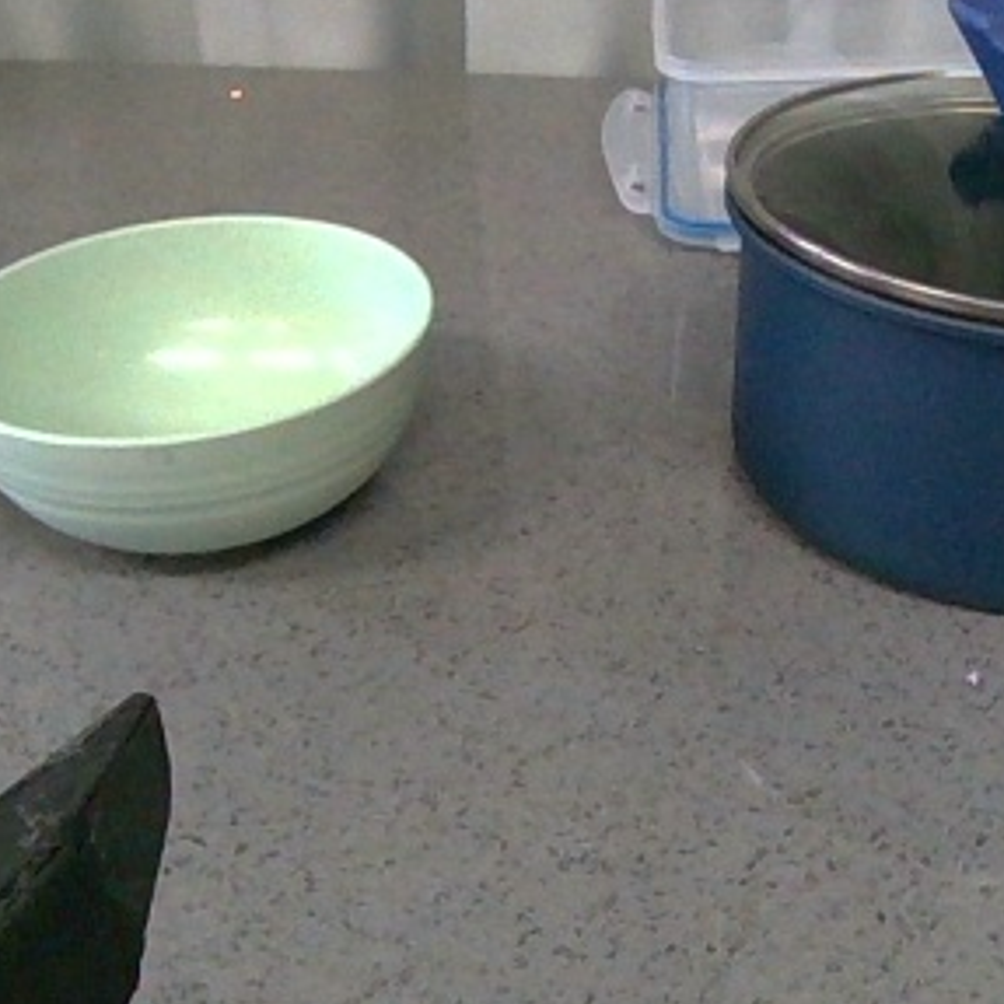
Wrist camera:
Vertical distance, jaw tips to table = 152 millimetres
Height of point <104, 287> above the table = 44 millimetres
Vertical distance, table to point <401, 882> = 0 millimetres
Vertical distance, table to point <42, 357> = 34 millimetres
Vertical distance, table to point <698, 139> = 45 millimetres
